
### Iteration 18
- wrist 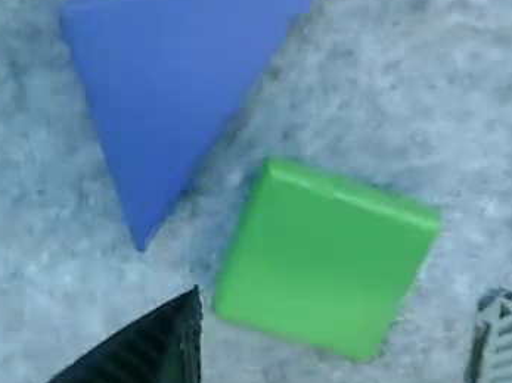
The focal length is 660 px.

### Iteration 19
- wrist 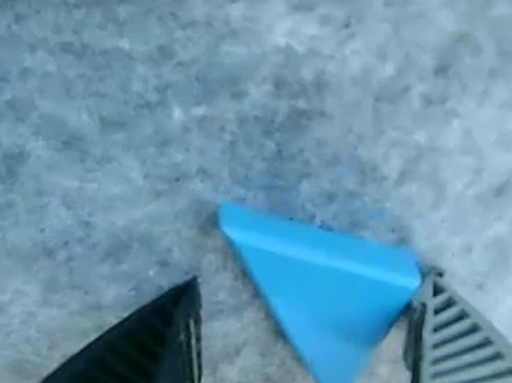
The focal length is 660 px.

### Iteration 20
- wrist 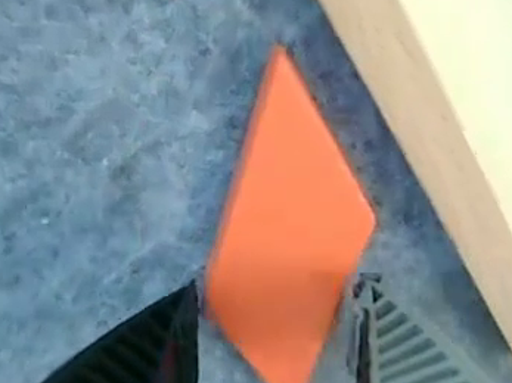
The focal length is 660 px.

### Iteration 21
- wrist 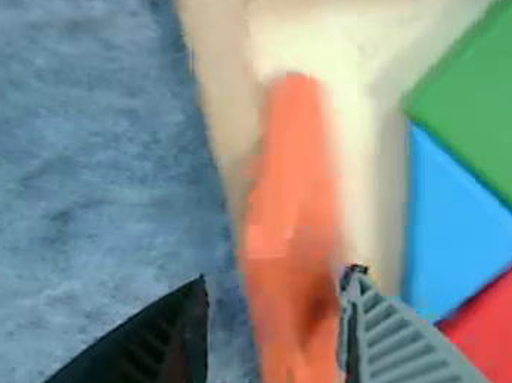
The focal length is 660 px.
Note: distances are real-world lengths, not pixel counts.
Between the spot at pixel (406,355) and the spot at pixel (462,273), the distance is 0.037 metres.
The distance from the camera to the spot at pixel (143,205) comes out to 0.137 metres.
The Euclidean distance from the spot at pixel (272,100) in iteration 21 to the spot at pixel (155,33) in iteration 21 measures 0.025 metres.
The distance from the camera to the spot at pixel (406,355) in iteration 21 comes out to 0.102 metres.
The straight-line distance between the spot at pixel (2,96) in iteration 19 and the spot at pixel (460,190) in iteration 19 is 0.072 metres.
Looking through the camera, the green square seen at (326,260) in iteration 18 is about 0.128 metres away.
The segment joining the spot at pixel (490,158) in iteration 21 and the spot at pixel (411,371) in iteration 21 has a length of 0.044 metres.
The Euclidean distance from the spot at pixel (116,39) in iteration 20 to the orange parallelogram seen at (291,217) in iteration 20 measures 0.042 metres.
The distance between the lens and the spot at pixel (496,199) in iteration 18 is 0.134 metres.
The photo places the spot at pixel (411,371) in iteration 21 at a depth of 0.098 metres.
